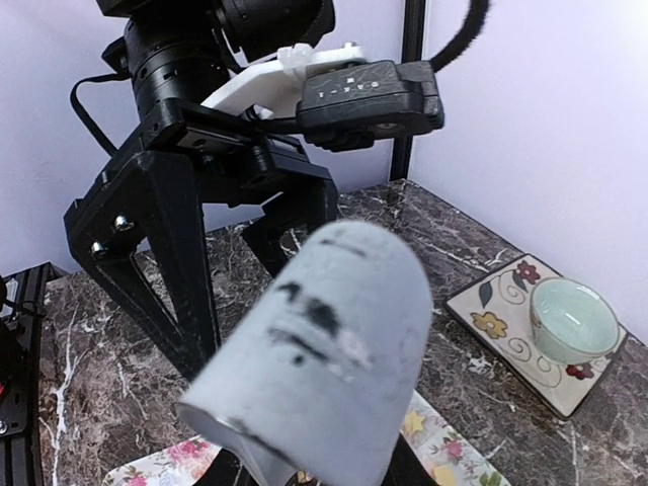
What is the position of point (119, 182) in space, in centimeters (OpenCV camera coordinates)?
(-6.2, -1.9, 9.7)

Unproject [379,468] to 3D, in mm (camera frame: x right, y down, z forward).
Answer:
(14, 47, 62)

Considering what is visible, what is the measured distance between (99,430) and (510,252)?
0.611 meters

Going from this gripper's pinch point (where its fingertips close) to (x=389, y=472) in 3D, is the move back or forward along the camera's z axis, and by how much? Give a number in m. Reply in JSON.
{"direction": "back", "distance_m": 0.033}

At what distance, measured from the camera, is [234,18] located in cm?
15.6

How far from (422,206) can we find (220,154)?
1.747ft

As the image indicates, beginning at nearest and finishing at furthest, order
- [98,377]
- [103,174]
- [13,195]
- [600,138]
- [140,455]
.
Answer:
[103,174]
[140,455]
[98,377]
[600,138]
[13,195]

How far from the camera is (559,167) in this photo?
1.429 ft

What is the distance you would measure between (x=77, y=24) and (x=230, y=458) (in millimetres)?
525

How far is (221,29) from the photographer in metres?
0.169

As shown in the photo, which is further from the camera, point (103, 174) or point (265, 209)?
point (265, 209)

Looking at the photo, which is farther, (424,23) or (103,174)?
(424,23)

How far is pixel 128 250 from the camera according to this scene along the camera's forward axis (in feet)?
0.403

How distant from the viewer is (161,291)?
42.7 centimetres

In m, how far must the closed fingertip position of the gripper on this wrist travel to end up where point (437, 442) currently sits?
0.237

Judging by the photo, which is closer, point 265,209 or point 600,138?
point 265,209

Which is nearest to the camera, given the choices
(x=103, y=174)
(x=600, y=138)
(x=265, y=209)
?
(x=103, y=174)

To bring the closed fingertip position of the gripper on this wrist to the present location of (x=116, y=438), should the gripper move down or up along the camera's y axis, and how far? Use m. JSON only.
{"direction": "down", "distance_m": 0.132}

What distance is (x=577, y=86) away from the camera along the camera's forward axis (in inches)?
14.34

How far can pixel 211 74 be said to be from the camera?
0.153 m

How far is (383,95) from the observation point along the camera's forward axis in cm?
10.8

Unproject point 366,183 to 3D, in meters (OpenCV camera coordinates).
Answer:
(0.111, -0.130, 0.739)

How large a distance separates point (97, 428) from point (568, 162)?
68.8 centimetres

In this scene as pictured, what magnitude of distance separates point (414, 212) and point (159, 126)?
0.548 metres

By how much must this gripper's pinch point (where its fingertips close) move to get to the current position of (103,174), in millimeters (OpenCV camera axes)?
(-72, -76, 8)

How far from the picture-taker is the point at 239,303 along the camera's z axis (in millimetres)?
415

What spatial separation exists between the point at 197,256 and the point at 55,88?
1.514ft
